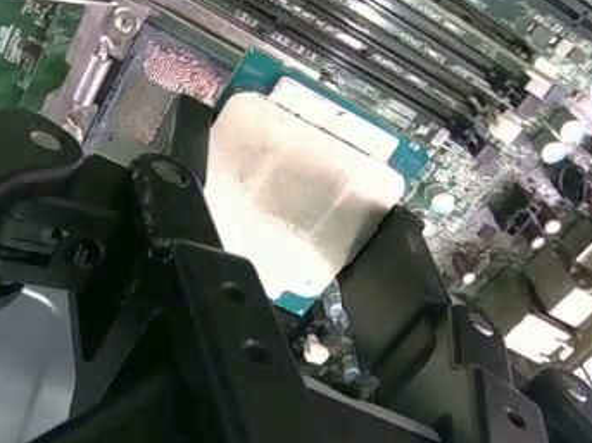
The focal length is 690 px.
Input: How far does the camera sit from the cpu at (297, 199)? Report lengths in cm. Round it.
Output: 15
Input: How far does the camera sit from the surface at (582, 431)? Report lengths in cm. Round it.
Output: 11
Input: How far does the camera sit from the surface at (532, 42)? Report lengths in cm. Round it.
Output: 23
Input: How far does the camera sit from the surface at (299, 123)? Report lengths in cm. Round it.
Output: 14
